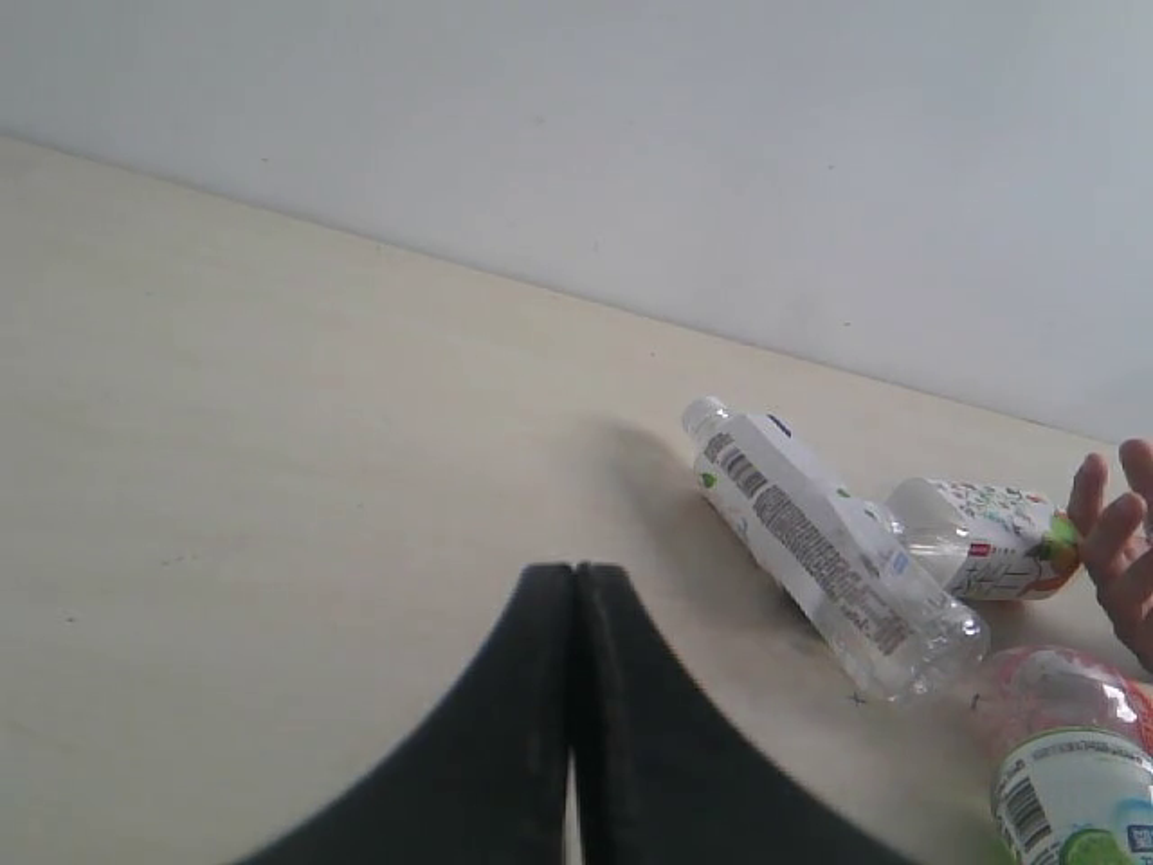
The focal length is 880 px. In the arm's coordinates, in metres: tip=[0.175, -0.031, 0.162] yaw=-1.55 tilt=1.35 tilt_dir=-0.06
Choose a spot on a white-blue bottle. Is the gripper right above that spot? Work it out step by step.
White-blue bottle: pixel (829, 550)
Where the gripper would land: below the image
Offset right in the image ≈ 0.194 m
Offset up in the image ≈ 0.239 m
Image right, in the arm's axes = (cos(yaw), sin(yaw)) = (cos(-1.55), sin(-1.55)) = (0.021, -1.000)
Image up, in the arm's axes = (-sin(yaw), cos(yaw)) = (1.000, 0.021)
Move = offset right * image right + offset up * image up = 0.194 * (0.021, -1.000) + 0.239 * (1.000, 0.021) = (0.243, -0.189) m
New position = tip + move = (0.175, -0.031) + (0.243, -0.189) = (0.418, -0.220) m
Length of the move = sqrt(0.243^2 + (-0.189)^2) = 0.308 m
Lined up (within 0.02 m)? 0.308 >= 0.02, so no
